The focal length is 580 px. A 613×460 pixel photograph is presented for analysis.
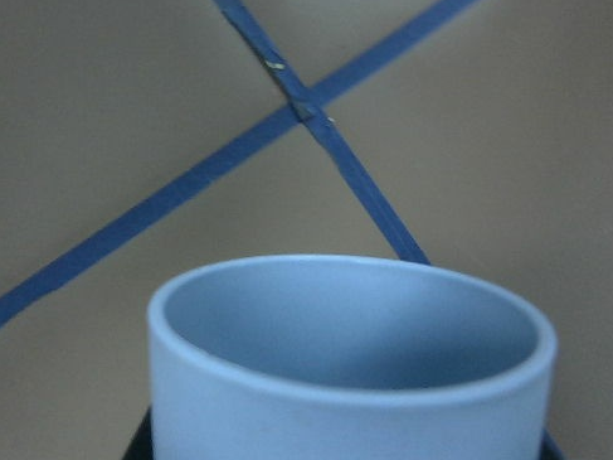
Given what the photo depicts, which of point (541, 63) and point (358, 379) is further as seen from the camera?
point (541, 63)

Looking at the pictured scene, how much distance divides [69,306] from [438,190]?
0.16 meters

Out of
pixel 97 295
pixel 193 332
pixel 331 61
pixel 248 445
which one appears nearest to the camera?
pixel 248 445

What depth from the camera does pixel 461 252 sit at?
10.02 inches

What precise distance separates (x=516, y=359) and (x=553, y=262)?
84mm

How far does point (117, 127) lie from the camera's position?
229 millimetres

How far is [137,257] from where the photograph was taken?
0.752 feet

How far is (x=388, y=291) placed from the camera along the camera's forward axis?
165 millimetres

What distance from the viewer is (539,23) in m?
0.27

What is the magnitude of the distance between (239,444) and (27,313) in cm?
15.4

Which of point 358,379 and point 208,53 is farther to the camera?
point 208,53

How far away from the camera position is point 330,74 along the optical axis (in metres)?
0.25

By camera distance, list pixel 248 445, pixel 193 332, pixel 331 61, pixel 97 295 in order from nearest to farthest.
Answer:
1. pixel 248 445
2. pixel 193 332
3. pixel 97 295
4. pixel 331 61

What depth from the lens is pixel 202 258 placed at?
0.768 feet

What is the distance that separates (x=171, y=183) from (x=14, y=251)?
2.57 inches

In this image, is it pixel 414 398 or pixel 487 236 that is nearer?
pixel 414 398

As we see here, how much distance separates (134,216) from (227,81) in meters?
0.07

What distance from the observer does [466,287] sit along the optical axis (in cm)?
18.5

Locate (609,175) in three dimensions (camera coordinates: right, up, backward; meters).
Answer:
(0.137, 0.025, -0.269)

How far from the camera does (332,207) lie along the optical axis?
9.63 inches

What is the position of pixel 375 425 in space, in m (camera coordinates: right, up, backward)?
(0.012, -0.033, -0.100)

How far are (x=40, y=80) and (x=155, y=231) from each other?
75 mm

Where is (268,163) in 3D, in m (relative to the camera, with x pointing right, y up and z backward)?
(-0.016, 0.028, -0.240)
